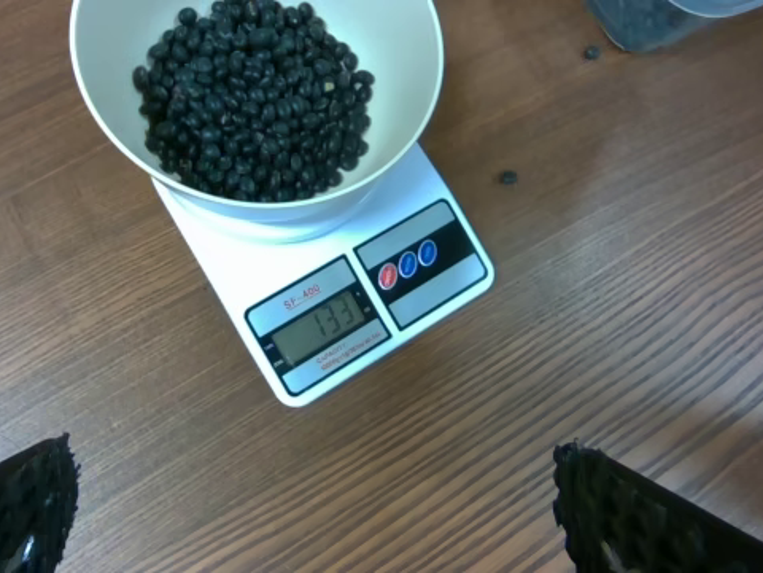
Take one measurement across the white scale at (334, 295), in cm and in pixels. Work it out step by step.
Physical span ≈ 15.0 cm
Opposite edges: (220, 298), (436, 173)
Apparent span = √((436 − 220)² + (298 − 173)²) = 250 px
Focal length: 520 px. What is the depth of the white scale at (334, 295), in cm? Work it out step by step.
Depth = focal length × physical span / apparent span = 520 × 15.0 / 250 = 31.2 cm
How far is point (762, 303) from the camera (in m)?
0.355
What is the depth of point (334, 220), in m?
0.289
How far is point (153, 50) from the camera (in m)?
0.277
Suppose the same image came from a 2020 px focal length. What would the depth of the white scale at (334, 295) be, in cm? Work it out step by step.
Depth = focal length × physical span / apparent span = 2020 × 15.0 / 250 = 121.2 cm
